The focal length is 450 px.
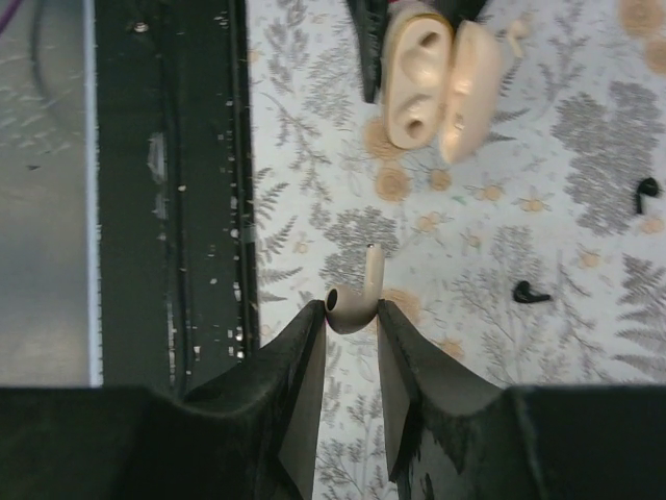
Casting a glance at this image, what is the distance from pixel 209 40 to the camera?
401 mm

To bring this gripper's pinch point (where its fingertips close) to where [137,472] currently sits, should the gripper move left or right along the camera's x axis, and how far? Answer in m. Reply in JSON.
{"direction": "left", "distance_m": 0.020}

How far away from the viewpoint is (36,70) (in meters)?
0.413

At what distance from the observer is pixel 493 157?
366mm

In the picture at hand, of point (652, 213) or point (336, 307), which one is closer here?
point (336, 307)

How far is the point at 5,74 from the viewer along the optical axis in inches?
16.38

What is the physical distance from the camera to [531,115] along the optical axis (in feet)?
1.203

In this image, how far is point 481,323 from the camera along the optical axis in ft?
1.159

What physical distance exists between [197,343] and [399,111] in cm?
27.1

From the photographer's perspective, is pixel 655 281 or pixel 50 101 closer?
pixel 655 281

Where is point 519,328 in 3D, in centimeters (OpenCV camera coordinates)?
(14.9, 6.2, 35.0)

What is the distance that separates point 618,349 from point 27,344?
48.3 cm

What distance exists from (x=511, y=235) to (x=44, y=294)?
0.393 metres

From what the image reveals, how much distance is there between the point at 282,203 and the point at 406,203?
10.3cm

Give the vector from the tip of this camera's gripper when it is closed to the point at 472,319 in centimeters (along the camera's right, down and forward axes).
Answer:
(10.6, 3.5, 20.5)

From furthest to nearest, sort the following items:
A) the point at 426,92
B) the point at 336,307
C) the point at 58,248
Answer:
the point at 58,248 → the point at 426,92 → the point at 336,307

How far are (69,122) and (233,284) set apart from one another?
0.207m

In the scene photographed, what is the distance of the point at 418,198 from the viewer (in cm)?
36.9

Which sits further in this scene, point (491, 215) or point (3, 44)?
point (3, 44)

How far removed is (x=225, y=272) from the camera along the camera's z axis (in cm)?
37.8

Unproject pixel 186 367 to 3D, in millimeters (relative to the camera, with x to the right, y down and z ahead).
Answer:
(-119, 96, 371)

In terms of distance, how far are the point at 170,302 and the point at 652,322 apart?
389mm

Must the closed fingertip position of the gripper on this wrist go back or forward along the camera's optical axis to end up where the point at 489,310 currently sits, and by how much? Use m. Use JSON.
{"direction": "forward", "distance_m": 0.205}

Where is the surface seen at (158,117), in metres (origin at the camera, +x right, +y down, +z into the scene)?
(-0.150, -0.115, 0.396)

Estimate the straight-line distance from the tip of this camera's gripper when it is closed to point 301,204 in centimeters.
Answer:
23.9

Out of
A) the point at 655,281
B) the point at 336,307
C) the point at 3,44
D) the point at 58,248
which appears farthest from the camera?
the point at 3,44

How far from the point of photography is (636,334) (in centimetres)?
34.0
